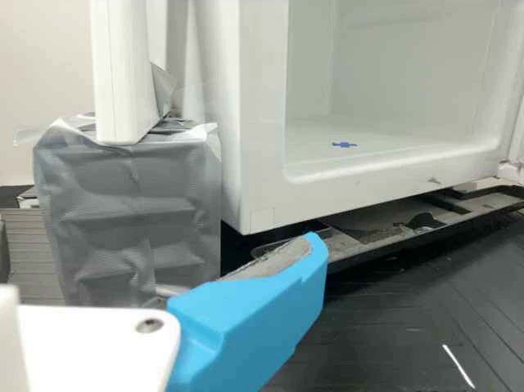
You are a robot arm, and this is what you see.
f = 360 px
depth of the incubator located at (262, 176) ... 23.2cm
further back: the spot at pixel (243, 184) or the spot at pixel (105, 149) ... the spot at pixel (243, 184)
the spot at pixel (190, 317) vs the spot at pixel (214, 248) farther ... the spot at pixel (214, 248)
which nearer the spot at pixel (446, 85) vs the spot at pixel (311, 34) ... the spot at pixel (446, 85)
